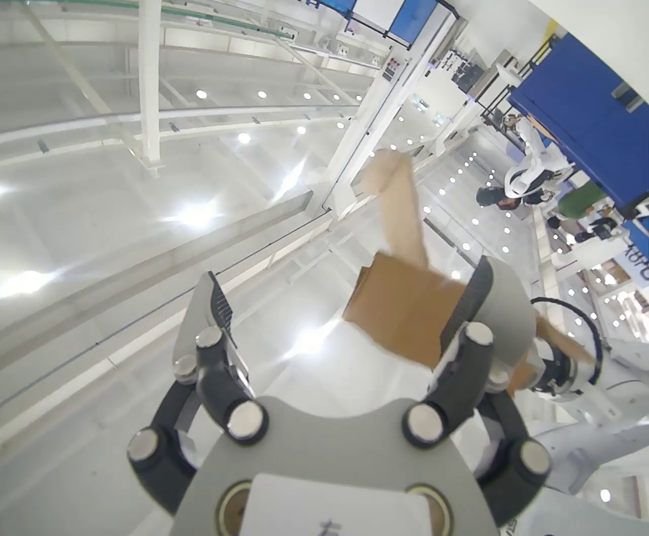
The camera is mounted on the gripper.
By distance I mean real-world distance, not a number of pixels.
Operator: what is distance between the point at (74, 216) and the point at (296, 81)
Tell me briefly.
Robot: Straight line: 18.4 ft.
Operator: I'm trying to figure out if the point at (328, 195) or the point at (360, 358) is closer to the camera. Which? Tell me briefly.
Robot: The point at (360, 358), it seems.
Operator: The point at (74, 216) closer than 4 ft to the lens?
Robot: No
